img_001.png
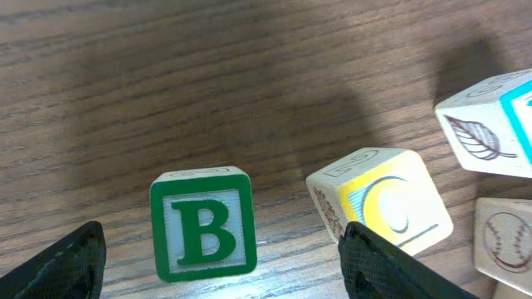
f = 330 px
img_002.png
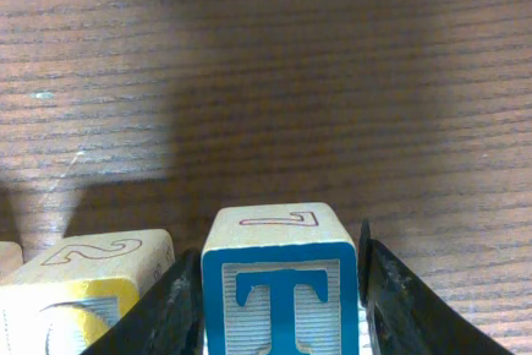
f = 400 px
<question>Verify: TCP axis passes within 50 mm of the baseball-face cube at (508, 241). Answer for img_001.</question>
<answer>no</answer>
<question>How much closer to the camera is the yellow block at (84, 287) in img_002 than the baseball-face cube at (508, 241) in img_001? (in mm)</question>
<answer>43 mm</answer>
